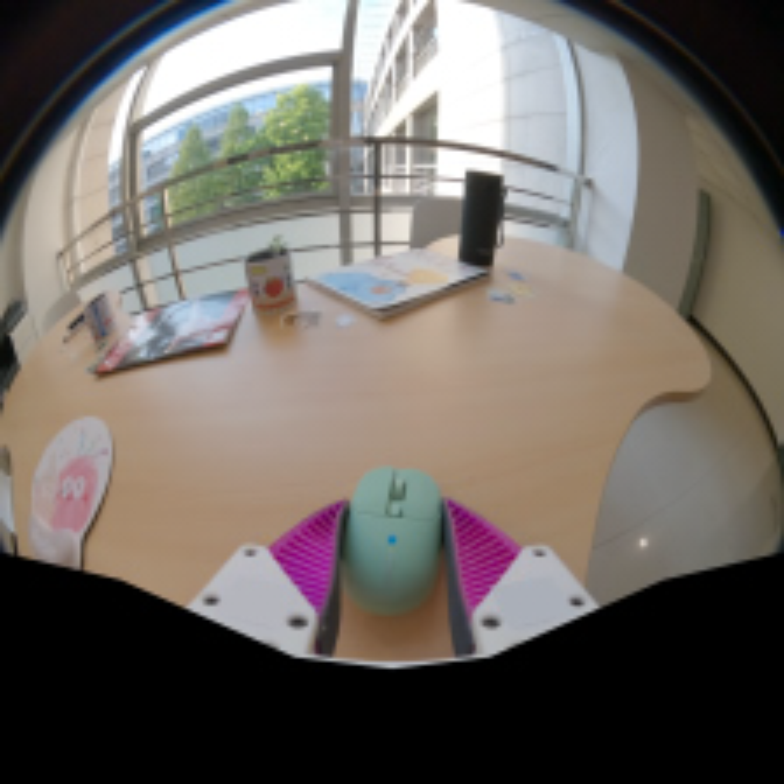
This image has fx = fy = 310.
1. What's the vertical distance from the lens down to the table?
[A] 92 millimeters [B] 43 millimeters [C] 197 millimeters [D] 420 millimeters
C
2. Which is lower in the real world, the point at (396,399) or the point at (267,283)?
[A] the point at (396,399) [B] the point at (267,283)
A
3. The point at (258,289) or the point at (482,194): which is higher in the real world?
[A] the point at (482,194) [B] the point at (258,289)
A
